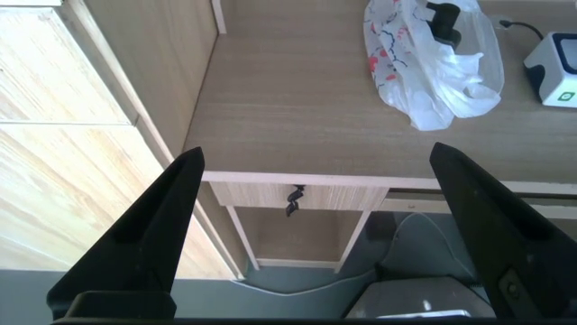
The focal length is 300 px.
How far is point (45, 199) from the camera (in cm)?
46.4
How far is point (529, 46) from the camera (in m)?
0.580
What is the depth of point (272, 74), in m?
0.522
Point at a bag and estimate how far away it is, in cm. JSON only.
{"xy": [439, 84], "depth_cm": 38.6}
